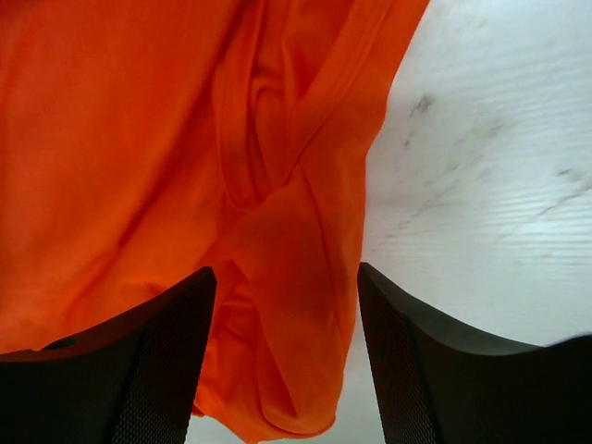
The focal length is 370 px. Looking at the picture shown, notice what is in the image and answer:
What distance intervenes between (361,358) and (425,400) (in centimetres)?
16.9

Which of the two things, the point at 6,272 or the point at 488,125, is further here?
the point at 6,272

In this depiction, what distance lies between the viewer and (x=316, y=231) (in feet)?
0.575

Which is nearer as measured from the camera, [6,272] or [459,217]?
[459,217]

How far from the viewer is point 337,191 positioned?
6.69 inches

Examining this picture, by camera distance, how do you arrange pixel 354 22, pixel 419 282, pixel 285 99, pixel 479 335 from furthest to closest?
pixel 419 282, pixel 285 99, pixel 354 22, pixel 479 335

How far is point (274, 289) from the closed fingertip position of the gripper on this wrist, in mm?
27

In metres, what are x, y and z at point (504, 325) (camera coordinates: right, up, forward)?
(0.112, -0.054, 0.195)

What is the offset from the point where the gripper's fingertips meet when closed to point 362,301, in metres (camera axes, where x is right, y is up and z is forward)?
(0.030, -0.010, -0.008)

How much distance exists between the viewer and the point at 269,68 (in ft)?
0.564

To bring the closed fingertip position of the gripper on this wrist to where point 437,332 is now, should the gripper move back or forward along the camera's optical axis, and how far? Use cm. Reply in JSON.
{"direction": "back", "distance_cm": 7.1}

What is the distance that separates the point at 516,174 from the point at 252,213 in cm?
12.7

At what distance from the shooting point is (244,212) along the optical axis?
192mm

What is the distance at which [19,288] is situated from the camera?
0.216m

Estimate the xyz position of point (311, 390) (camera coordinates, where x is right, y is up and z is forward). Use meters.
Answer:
(0.006, -0.078, 0.171)

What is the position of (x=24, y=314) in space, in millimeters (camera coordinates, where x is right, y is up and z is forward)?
(-167, -55, 220)

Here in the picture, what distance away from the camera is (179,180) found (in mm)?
202

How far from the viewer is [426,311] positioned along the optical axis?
9.4cm

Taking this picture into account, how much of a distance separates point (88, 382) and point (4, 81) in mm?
215

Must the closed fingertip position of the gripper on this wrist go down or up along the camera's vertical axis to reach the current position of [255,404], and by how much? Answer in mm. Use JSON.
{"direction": "down", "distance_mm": 73}

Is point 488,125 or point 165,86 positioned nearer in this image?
point 488,125

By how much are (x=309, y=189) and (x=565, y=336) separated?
0.508 feet

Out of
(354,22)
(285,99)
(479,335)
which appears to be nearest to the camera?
(479,335)

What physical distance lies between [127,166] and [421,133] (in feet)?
0.504

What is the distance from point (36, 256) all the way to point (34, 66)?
0.106 metres

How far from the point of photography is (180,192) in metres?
0.203

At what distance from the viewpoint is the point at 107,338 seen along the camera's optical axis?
0.079 meters
